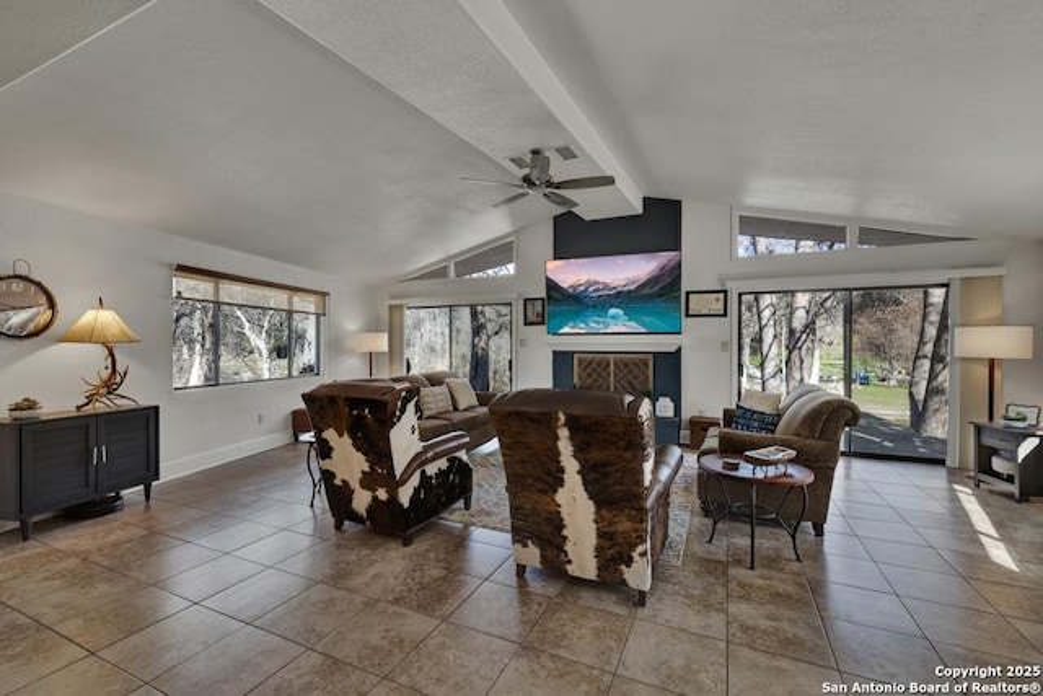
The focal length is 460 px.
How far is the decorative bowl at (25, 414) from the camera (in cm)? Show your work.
Edges: (7, 415), (43, 413)
Physical size: about 25.5 cm
Apparent size = sqrt((43 - 7)^2 + (415 - 413)^2) = 36 px
Distance = focal length * physical size / apparent size = 460 * 25.5 / 36 = 325.8 cm
